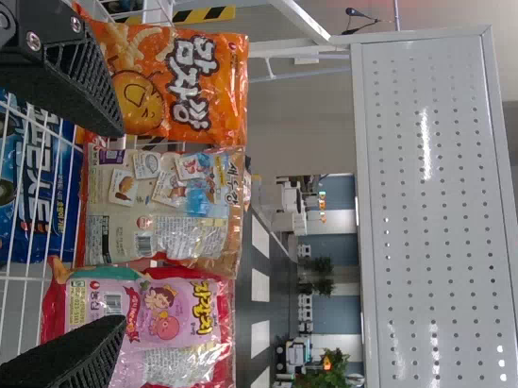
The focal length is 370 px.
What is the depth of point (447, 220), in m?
0.467
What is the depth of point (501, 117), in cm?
48.5
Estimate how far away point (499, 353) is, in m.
0.430
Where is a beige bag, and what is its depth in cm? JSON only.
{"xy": [164, 203], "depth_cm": 43.4}
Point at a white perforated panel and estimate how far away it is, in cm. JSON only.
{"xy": [436, 236], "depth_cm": 46.5}
